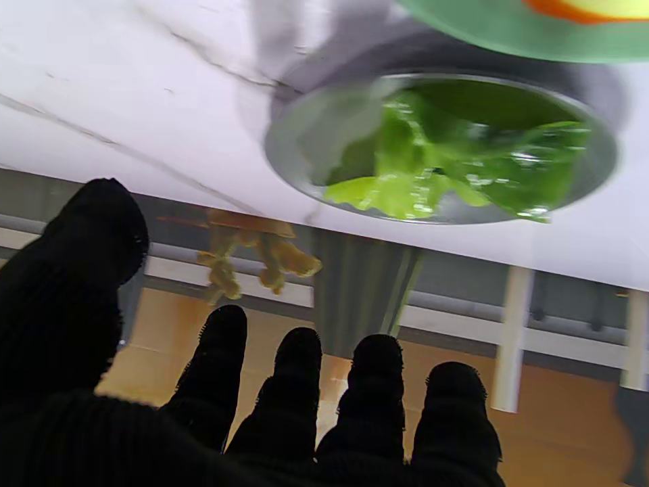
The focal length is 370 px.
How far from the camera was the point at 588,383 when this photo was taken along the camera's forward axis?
47.7 centimetres

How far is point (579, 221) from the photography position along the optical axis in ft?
1.030

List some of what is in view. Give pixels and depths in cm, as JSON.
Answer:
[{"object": "lettuce", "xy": [445, 162], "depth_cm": 20.0}]

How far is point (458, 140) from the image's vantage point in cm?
18.8

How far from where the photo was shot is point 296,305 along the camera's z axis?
17.94 inches

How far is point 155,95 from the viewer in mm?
221

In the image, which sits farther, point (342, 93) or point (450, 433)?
point (342, 93)

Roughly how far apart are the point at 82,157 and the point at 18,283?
381mm

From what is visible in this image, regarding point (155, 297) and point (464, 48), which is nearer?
point (464, 48)

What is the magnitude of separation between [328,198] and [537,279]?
1.045 ft

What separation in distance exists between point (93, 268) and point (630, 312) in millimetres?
587

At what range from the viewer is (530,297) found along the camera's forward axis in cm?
47.6

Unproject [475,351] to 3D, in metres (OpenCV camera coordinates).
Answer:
(0.175, 0.128, 0.464)

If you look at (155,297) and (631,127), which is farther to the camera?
(155,297)

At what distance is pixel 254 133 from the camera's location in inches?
9.86

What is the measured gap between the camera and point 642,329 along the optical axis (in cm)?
48.5

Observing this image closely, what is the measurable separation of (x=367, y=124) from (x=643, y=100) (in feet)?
0.368

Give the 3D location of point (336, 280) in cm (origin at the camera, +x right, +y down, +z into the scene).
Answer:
(1.2, 4.5, 45.6)
